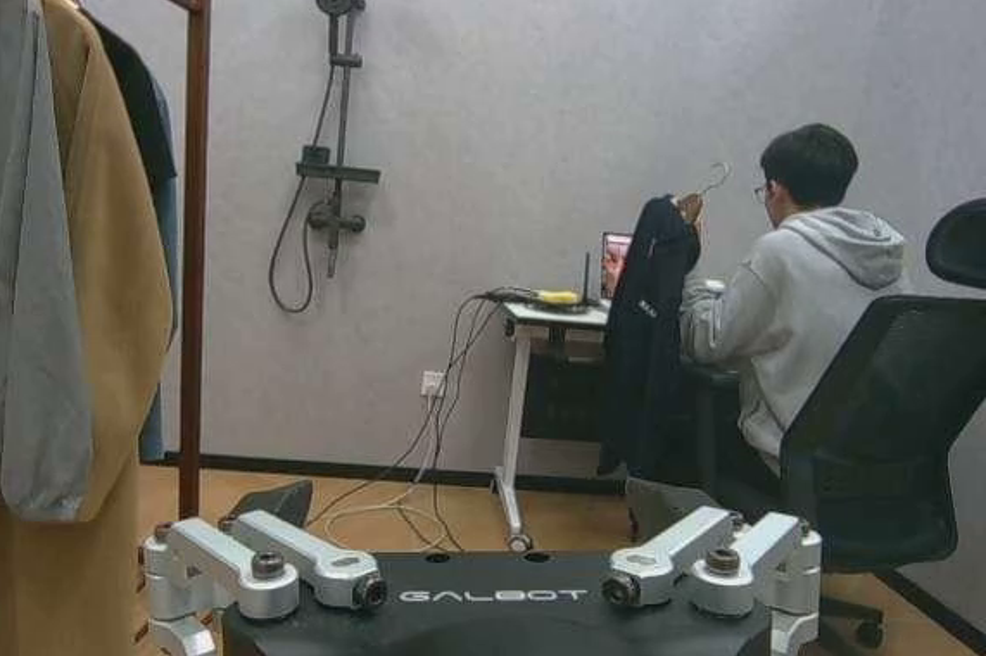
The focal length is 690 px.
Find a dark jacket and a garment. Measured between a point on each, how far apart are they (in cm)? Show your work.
Dark jacket: at (643, 327), depth ≈ 163.7 cm
Garment: at (781, 320), depth ≈ 149.0 cm
Offset in the image plane ≈ 26.0 cm
Depth offset = 163.7 - 149.0 = 14.7 cm
Distance = √(offset in the image plane² + depth offset²) = √(26.0² + 14.7²) = 29.9 cm
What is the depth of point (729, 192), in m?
2.415
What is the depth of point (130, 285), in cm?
81.7
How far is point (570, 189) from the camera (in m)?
2.413
